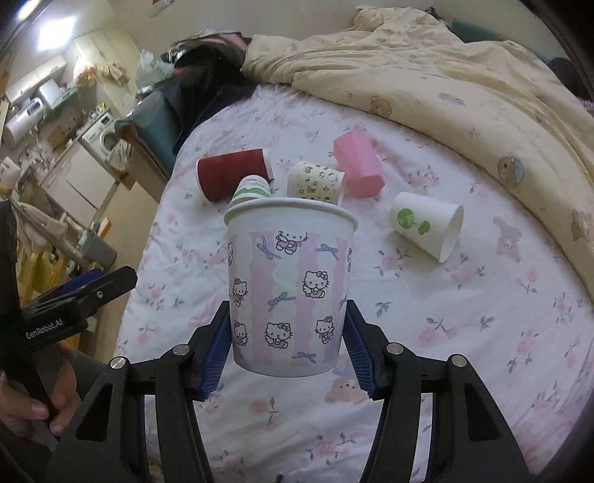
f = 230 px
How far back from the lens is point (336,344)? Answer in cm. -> 9.4cm.
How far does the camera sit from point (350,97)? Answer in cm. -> 42.5cm.
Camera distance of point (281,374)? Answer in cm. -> 8.5cm.
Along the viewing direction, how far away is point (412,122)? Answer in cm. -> 33.3cm.
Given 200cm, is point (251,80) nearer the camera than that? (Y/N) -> Y.
